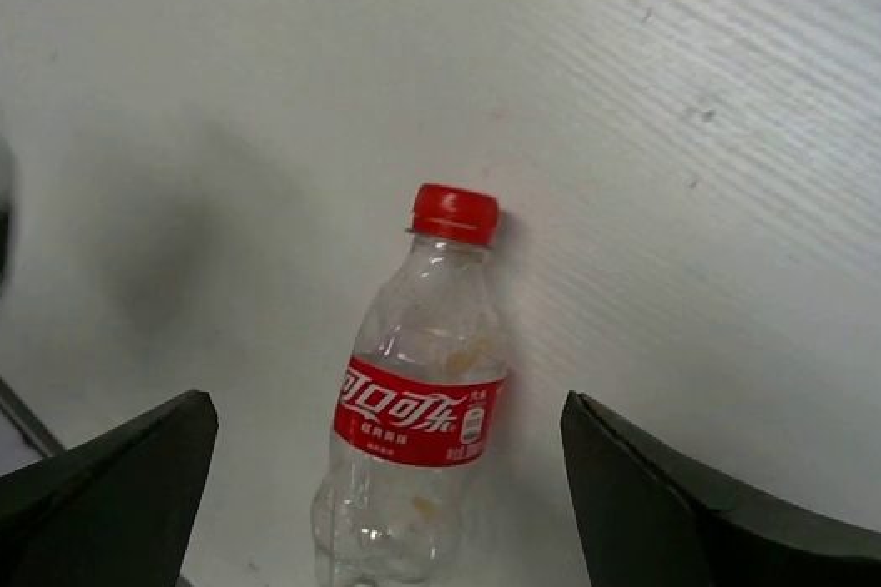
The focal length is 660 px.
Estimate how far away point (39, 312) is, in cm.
39.6
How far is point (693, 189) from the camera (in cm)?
22.6
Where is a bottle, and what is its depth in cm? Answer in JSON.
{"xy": [427, 366], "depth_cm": 22.1}
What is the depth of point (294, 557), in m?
0.329
